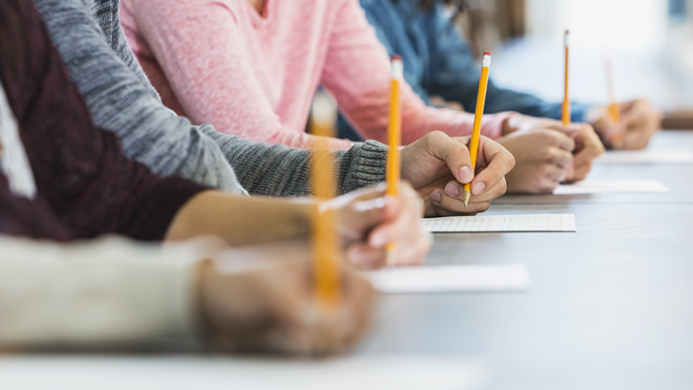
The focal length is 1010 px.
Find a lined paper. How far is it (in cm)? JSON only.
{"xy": [450, 279], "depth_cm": 96.5}
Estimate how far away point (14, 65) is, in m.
0.949
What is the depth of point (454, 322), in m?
0.866
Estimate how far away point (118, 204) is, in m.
0.979
